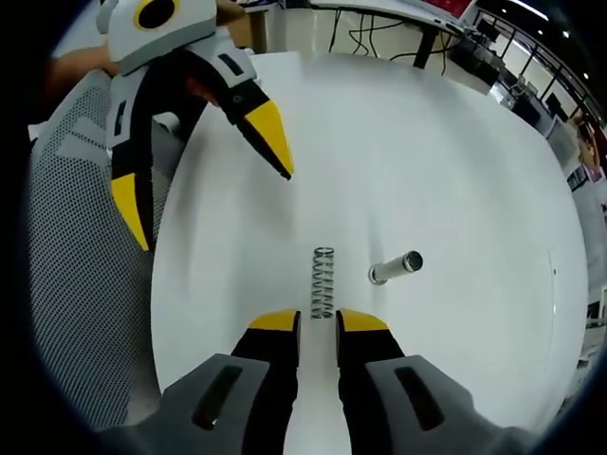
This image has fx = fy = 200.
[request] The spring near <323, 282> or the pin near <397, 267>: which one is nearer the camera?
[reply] The pin is closer to the camera.
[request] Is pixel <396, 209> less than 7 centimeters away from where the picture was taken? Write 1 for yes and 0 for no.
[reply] 0
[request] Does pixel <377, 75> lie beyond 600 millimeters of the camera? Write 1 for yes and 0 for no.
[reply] 0
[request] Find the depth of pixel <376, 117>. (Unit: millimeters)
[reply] 216 millimeters.
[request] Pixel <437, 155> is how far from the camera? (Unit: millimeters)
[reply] The depth is 196 millimeters.
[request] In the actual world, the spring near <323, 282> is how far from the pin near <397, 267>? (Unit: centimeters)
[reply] Somewhere around 6.0 centimeters.
